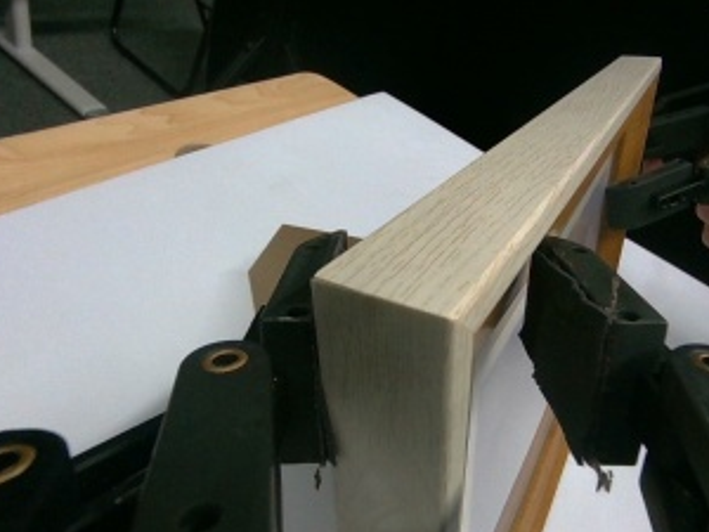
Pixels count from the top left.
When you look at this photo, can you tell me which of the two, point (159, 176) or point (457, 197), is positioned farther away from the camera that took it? Point (159, 176).
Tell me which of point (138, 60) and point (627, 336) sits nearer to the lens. Point (627, 336).
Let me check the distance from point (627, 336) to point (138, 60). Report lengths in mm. Approximately 1906 mm.
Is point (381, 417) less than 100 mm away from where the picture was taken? Yes.
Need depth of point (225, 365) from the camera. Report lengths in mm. Approximately 73 mm.
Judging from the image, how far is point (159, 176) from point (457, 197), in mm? Approximately 310 mm.
